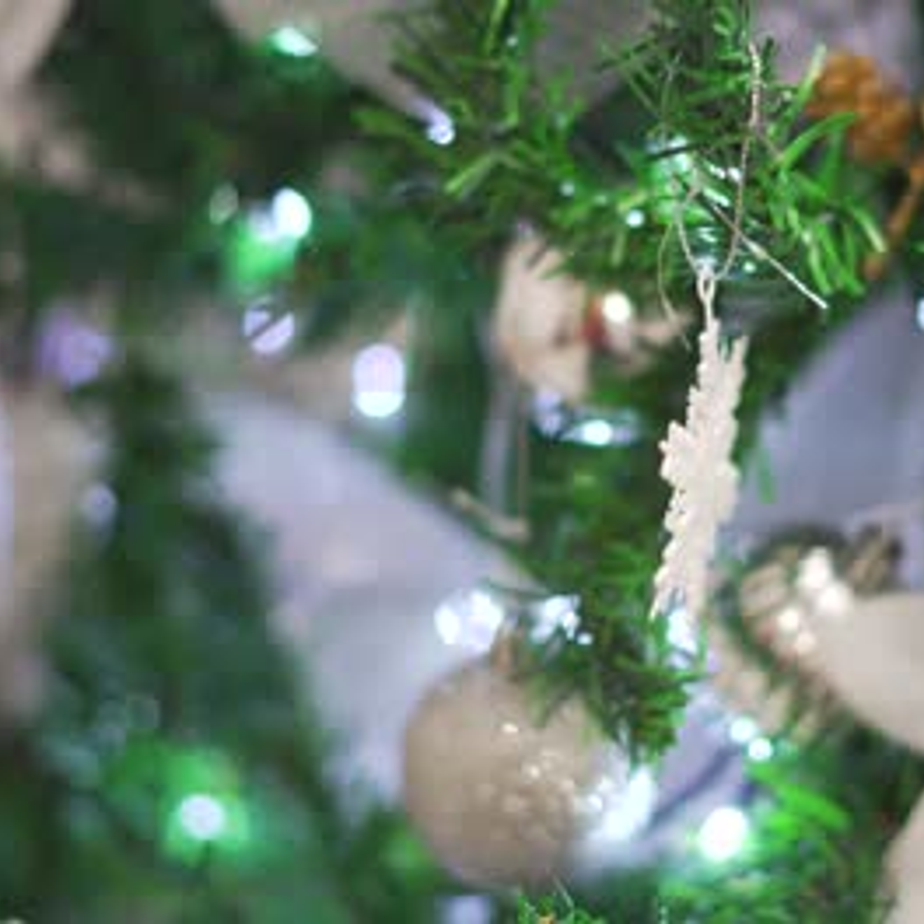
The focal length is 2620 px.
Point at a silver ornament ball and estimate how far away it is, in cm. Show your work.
Position in the image: (505, 778)
Opposite edges: (428, 691), (572, 859)
Size in pixels = √((572 - 428)² + (859 - 691)²) = 221 px
Actual size ≈ 6.1 cm
Depth = focal length · actual size / size in pixels = 2620 · 6.1 / 221 = 72.3 cm
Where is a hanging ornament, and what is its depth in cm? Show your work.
Position in the image: (701, 470)
Opposite edges: (673, 610), (712, 281)
Size in pixels = √((712 - 673)² + (610 - 281)²) = 331 px
Actual size ≈ 8.0 cm
Depth = focal length · actual size / size in pixels = 2620 · 8.0 / 331 = 63.3 cm
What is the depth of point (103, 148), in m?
1.034
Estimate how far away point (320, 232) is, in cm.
88.2
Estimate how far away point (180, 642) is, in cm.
107.4
